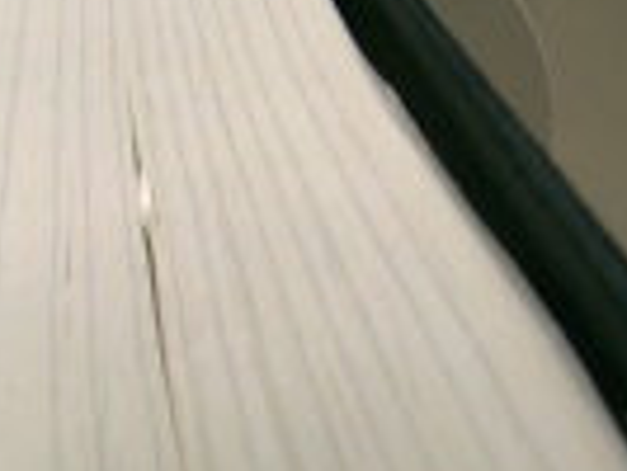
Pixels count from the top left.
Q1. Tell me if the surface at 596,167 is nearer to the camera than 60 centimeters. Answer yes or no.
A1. yes

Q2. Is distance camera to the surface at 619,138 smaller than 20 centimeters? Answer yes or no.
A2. no

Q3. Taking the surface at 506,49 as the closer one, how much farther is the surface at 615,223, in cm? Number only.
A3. 10.5

